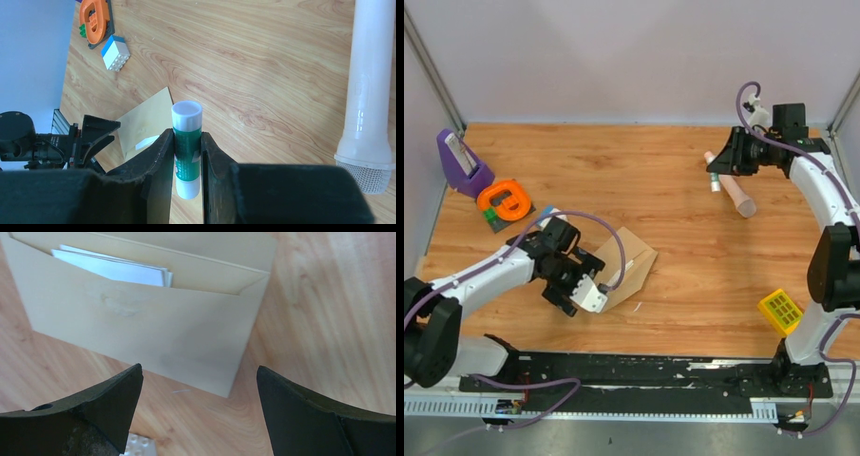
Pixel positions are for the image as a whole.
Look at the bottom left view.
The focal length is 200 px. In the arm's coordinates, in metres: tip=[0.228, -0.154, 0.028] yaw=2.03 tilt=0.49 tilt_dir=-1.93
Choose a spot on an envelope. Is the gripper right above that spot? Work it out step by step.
Envelope: pixel (140, 334)
Spot straight below the gripper: (207, 356)
Error right in the picture ≈ -0.062 m
Error up in the picture ≈ 0.008 m
Picture right, in the arm's axes = (cos(yaw), sin(yaw)) = (cos(2.03), sin(2.03)) = (-0.443, 0.896)
Picture up, in the arm's axes = (-sin(yaw), cos(yaw)) = (-0.896, -0.443)
Move = error right × picture right + error up × picture up = -0.062 × (-0.443, 0.896) + 0.008 × (-0.896, -0.443) = (0.020, -0.059) m
Goal = tip + move = (0.228, -0.154) + (0.020, -0.059) = (0.248, -0.213) m
Distance to move = √(0.020² + (-0.059)²) = 0.062 m
Lined up (within 0.02 m)? 0.062 ≥ 0.02, so no
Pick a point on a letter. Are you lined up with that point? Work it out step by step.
Letter: pixel (116, 269)
Spot straight below the gripper: (207, 356)
Error right in the picture ≈ -0.074 m
Error up in the picture ≈ 0.062 m
Picture right, in the arm's axes = (cos(yaw), sin(yaw)) = (cos(2.03), sin(2.03)) = (-0.443, 0.896)
Picture up, in the arm's axes = (-sin(yaw), cos(yaw)) = (-0.896, -0.443)
Move = error right × picture right + error up × picture up = -0.074 × (-0.443, 0.896) + 0.062 × (-0.896, -0.443) = (-0.023, -0.094) m
Goal = tip + move = (0.228, -0.154) + (-0.023, -0.094) = (0.205, -0.248) m
Distance to move = √((-0.023)² + (-0.094)²) = 0.097 m
Lined up (within 0.02 m)? 0.097 ≥ 0.02, so no
